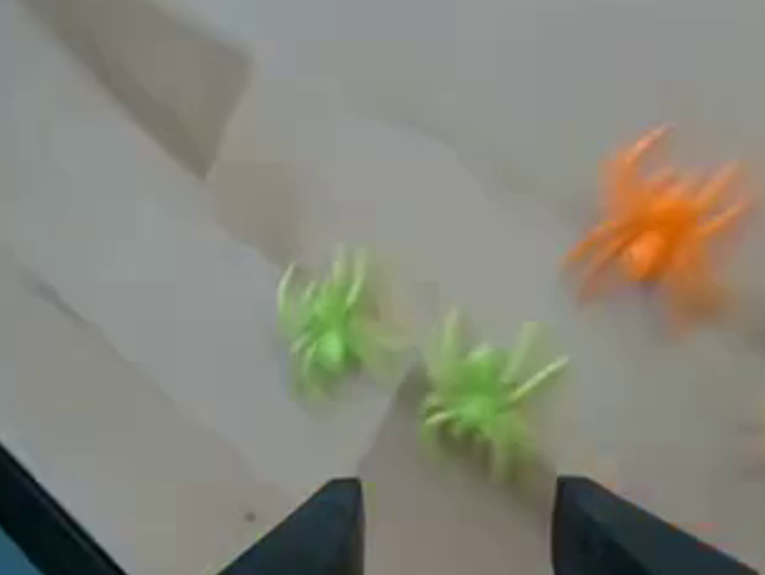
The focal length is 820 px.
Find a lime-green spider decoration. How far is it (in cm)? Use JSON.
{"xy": [480, 395], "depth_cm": 16.4}
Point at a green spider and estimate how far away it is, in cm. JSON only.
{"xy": [329, 325], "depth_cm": 18.1}
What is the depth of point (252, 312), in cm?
19.1
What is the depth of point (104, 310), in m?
0.22
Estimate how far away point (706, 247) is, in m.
0.14
